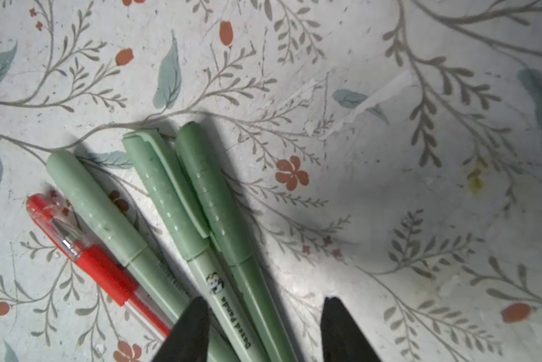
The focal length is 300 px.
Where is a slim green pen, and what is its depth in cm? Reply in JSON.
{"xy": [98, 211], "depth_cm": 13.5}
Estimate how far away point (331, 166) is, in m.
0.126
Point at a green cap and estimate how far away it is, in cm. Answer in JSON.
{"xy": [194, 150], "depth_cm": 12.3}
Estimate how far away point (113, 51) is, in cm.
13.8
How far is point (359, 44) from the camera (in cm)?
12.0
